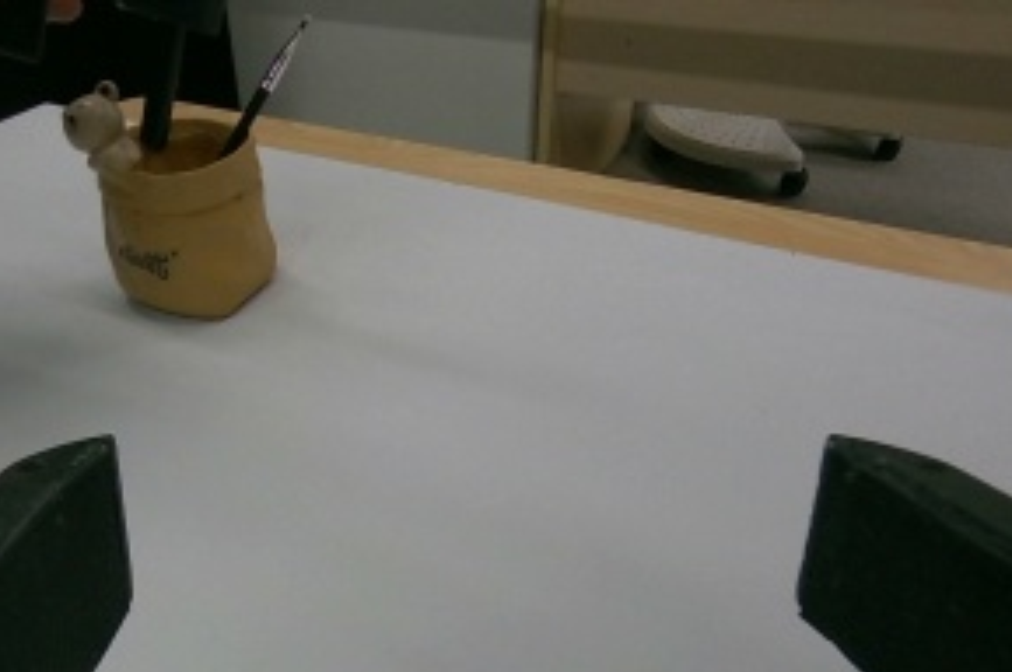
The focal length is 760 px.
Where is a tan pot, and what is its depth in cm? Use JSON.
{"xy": [190, 250], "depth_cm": 35.5}
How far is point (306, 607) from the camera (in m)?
0.249
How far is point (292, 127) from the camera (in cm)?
64.1
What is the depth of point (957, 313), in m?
0.350
